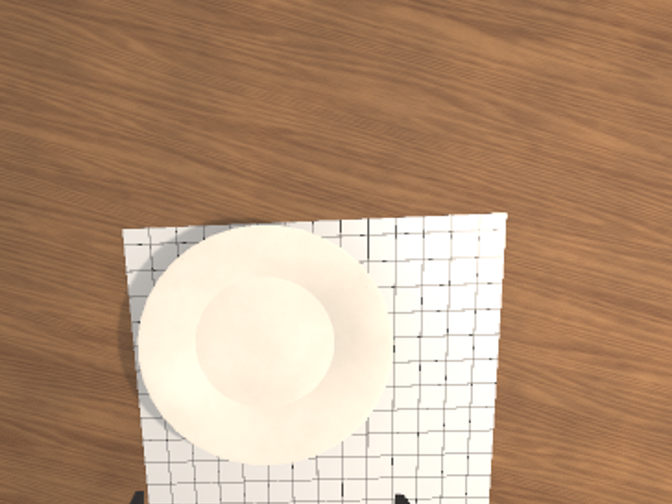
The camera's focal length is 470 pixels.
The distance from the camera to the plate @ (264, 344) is 33.2cm.
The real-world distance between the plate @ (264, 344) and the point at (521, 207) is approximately 19.8cm.
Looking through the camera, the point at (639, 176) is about 35.8cm away.
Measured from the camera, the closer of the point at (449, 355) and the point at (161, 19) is the point at (161, 19).
